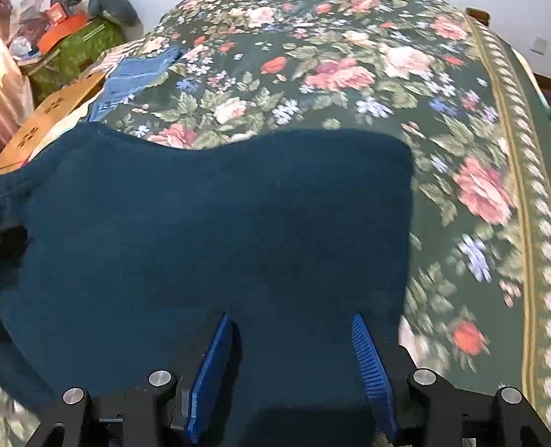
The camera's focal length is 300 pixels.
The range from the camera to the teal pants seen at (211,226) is 147 millimetres.
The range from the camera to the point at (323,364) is 111 millimetres.
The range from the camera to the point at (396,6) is 350 millimetres.
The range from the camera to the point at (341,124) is 219 millimetres.
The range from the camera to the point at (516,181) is 179 millimetres.
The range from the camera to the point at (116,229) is 163 millimetres.
